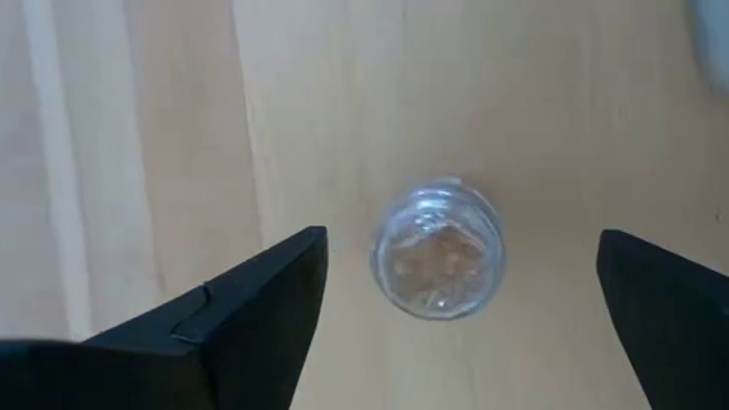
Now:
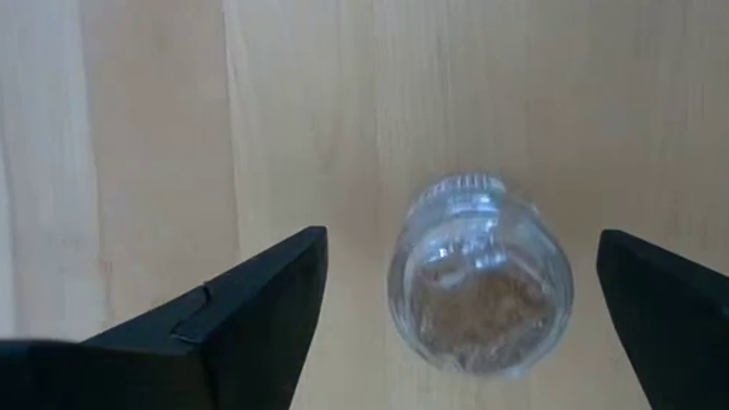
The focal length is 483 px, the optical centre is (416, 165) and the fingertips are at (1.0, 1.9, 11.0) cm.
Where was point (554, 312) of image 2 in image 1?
[488, 262]
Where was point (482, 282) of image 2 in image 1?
[433, 244]
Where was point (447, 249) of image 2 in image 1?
[408, 223]
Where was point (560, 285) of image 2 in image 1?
[492, 244]
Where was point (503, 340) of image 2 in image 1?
[452, 284]
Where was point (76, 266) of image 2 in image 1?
[136, 274]
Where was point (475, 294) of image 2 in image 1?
[428, 253]
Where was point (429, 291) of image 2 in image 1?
[396, 254]
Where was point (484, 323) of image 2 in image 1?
[437, 273]
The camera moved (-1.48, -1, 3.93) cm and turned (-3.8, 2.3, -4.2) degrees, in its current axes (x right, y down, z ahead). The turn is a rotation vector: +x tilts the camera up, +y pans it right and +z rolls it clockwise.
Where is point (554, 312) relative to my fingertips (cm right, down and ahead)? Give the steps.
Same point in image 1: (488, 262)
Lens distortion: small
With the camera's turn undone = (488, 262) rotated by (3.8, -2.3, 4.2) degrees = (462, 233)
Parallax in x = 462 - 554 = -92 px
Pixels from centre = 462 - 416 = 46 px
Depth = (focal length × move right - pixels from centre × move ahead) / parallax = (483 × (-1.48) - 46 × 3.93) / (-92) = (-714.84 - 180.78) / (-92) = -895.62 / (-92) = 9.7 cm
Right of the camera = (x - centre x) × depth / focal length = (554 - 416) × 9.7 / 483 = 2.8 cm
Down from the camera = (y - centre y) × depth / focal length = (312 - 165) × 9.7 / 483 = 3.0 cm
From the fingertips = (right, down, depth) - fingertips = (2.8, 3.0, 9.7) - (1.0, 1.9, 11.0) = (1.8, 1.1, -1.3) cm
Between the fingers? yes
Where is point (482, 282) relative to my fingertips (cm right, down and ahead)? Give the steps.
Same point in image 1: (433, 244)
Lens distortion: small
With the camera's turn undone = (433, 244) rotated by (3.8, -2.3, 4.2) degrees = (409, 212)
Parallax in x = 409 - 482 = -73 px
Pixels from centre = 409 - 416 = -7 px
Depth = (focal length × move right - pixels from centre × move ahead) / parallax = (483 × (-1.48) - (-7) × 3.93) / (-73) = (-714.84 - (-27.51)) / (-73) = -687.33 / (-73) = 9.4 cm
Right of the camera = (x - centre x) × depth / focal length = (482 - 416) × 9.4 / 483 = 1.3 cm
Down from the camera = (y - centre y) × depth / focal length = (282 - 165) × 9.4 / 483 = 2.3 cm
From the fingertips = (right, down, depth) - fingertips = (1.3, 2.3, 9.4) - (1.0, 1.9, 11.0) = (0.3, 0.4, -1.6) cm
Between the fingers? yes
